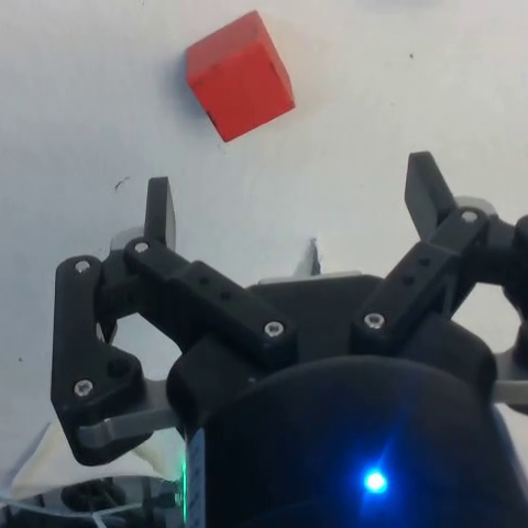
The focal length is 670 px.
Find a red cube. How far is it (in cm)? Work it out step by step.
Pixel: (240, 75)
Edges: (215, 32), (261, 124)
Span in pixels = √((261 - 215)² + (124 - 32)²) = 103 px
Real span ≈ 6.5 cm
Depth = focal length · real span / span in pixels = 670 · 6.5 / 103 = 42.3 cm
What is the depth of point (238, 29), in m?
0.404
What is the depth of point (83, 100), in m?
0.454
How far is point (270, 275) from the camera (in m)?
0.549
